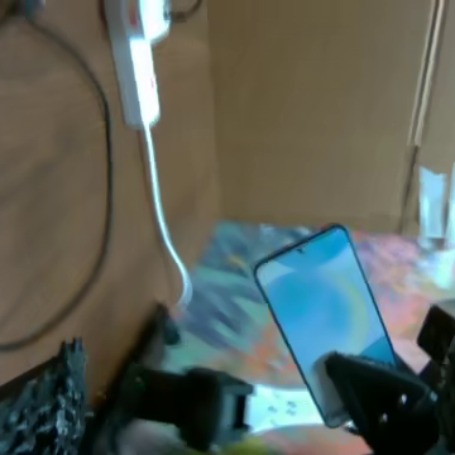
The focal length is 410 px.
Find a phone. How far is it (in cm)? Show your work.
Location: (311, 278)
Endpoints: (289, 347), (375, 306)
Size in the image = sqrt((375 - 289)^2 + (347 - 306)^2) = 95 px
True size: about 7.4 cm
Depth = focal length * true size / size in the image = 410 * 7.4 / 95 = 31.9 cm
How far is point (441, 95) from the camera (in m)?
0.838
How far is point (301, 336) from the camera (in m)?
0.310
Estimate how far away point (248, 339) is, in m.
1.248
